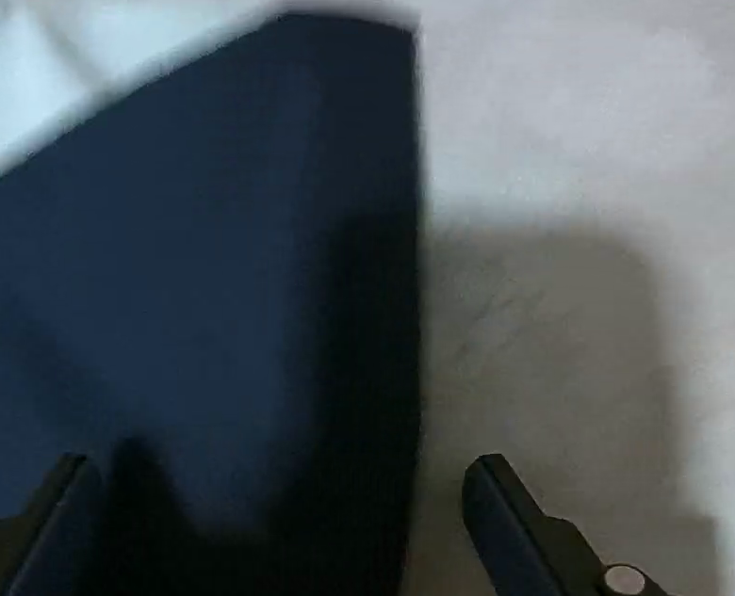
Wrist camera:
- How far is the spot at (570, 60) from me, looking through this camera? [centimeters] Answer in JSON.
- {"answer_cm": 18.8}
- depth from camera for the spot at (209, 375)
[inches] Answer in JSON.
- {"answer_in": 5.2}
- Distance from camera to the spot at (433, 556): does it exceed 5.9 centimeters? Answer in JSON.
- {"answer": true}
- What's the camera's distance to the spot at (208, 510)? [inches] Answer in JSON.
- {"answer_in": 4.6}
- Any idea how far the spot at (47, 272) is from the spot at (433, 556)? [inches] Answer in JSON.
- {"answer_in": 5.0}
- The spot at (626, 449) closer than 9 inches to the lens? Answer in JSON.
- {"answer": true}
